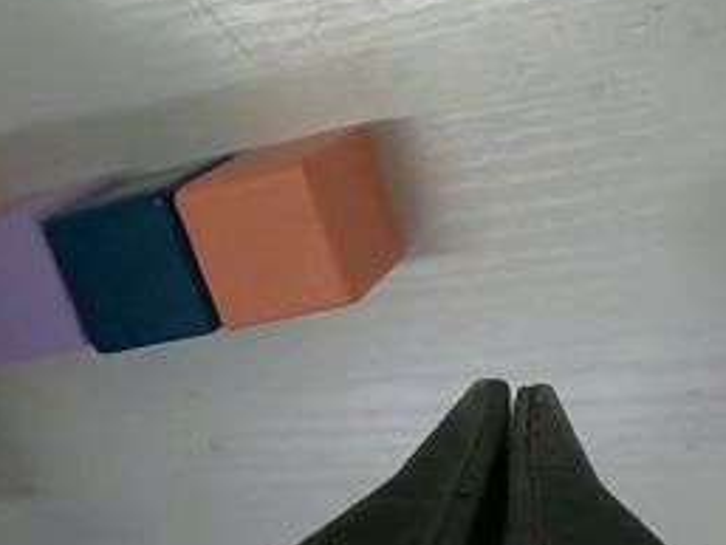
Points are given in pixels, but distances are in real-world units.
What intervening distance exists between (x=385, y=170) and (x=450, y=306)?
32 millimetres

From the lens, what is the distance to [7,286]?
240mm

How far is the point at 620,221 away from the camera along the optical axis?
21.8 centimetres

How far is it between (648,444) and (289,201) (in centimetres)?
9.2

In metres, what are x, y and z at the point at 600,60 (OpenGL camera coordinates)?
(0.045, 0.041, -0.208)

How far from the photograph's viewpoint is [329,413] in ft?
0.849

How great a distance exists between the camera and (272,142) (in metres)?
0.240

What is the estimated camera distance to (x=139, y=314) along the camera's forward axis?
23.0 cm

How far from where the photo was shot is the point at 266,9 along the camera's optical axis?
0.230 metres

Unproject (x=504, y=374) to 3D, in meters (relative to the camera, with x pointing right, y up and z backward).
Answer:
(0.031, -0.022, -0.239)

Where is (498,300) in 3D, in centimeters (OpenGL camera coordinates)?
(2.9, -0.6, -23.3)

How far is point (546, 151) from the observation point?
218 millimetres

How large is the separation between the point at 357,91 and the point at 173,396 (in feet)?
0.295

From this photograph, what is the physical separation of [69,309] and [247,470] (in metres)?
0.062

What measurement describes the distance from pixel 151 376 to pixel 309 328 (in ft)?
0.146

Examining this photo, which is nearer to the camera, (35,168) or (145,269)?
(145,269)

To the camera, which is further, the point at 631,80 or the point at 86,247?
the point at 86,247

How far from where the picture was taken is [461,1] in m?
0.214

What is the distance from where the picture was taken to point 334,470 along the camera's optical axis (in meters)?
0.264

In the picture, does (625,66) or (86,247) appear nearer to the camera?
(625,66)

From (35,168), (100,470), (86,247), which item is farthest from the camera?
(100,470)

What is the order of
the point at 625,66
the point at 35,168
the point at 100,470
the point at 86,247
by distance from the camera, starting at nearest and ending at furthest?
1. the point at 625,66
2. the point at 86,247
3. the point at 35,168
4. the point at 100,470

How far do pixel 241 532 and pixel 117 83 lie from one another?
0.111 metres
